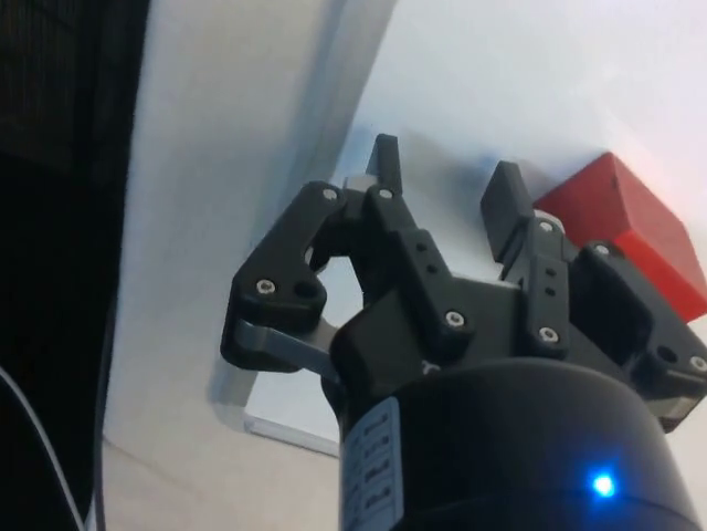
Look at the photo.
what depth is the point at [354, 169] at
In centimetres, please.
28.0
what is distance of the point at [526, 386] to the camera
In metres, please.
0.115
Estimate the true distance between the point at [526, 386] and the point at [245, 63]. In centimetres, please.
19.0
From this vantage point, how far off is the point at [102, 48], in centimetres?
108.7
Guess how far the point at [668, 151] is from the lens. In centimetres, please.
25.5
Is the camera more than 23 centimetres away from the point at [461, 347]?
nope
